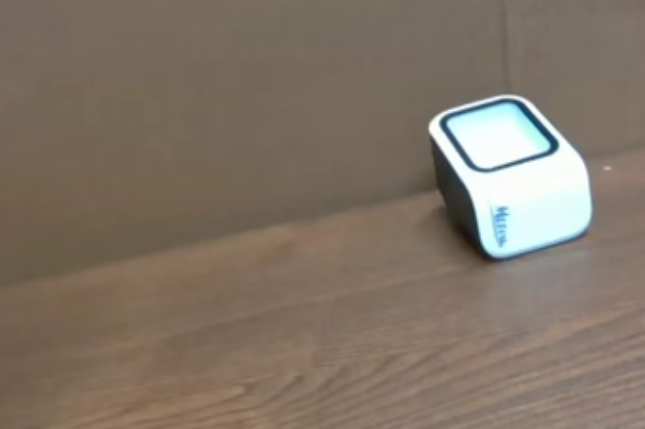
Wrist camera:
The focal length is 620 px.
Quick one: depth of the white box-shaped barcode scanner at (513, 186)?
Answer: Somewhere near 0.445 metres.
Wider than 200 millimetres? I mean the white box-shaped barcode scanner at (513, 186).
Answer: No
